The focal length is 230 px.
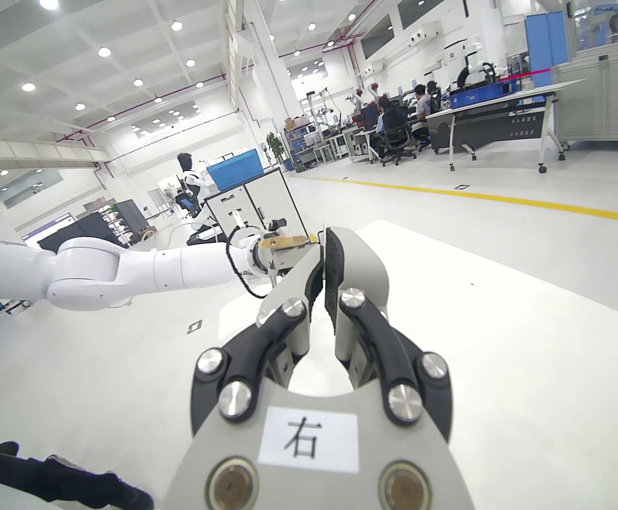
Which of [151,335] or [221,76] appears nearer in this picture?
[151,335]

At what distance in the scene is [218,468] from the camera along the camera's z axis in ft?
0.165

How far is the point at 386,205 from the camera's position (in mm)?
2770

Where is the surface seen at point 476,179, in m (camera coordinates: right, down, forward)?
(1.753, -0.677, 2.348)

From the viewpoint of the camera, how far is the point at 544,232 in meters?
1.382

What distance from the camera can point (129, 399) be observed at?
1599 mm

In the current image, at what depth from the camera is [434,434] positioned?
0.055 meters

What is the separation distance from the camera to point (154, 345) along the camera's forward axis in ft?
6.925

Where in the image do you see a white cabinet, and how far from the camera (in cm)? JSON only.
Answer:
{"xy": [260, 206], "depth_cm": 232.0}

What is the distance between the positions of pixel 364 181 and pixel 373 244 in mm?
3592

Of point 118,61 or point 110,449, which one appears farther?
point 118,61

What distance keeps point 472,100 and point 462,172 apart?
76.2 centimetres

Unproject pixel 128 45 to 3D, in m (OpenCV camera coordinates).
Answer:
(-3.135, -3.407, 3.472)

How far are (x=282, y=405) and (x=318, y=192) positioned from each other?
15.163 ft

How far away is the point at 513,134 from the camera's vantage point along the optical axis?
2.159 m

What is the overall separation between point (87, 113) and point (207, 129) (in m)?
2.791

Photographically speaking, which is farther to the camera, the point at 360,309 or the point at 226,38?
the point at 226,38

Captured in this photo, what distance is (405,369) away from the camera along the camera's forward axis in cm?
6.5
